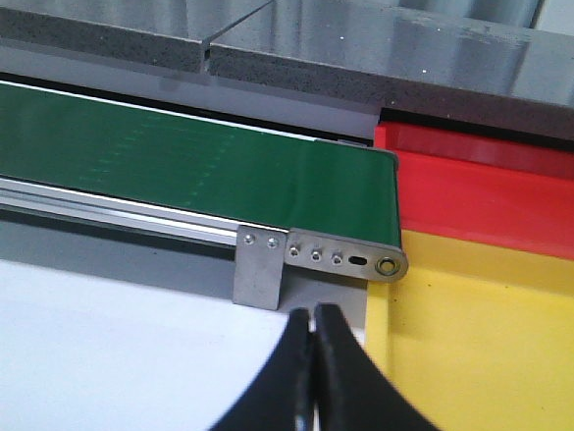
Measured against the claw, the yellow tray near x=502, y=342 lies right.
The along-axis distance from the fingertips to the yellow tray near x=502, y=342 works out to 20.1 cm.
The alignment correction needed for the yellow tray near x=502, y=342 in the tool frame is 13.5 cm to the right and 14.1 cm down.
